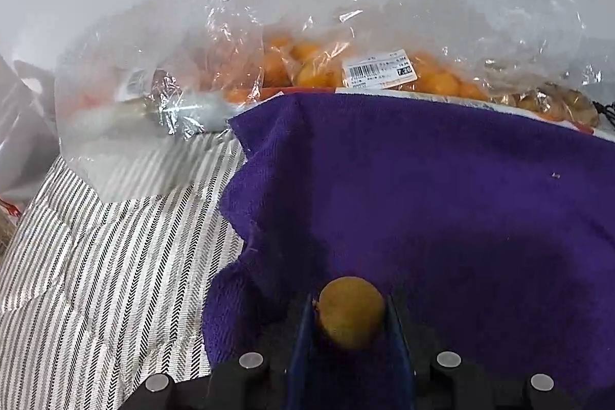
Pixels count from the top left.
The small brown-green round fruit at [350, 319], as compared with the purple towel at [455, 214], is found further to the left in the image.
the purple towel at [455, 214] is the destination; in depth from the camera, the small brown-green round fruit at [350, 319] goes farther
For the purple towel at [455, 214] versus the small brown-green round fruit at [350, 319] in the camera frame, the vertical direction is up.
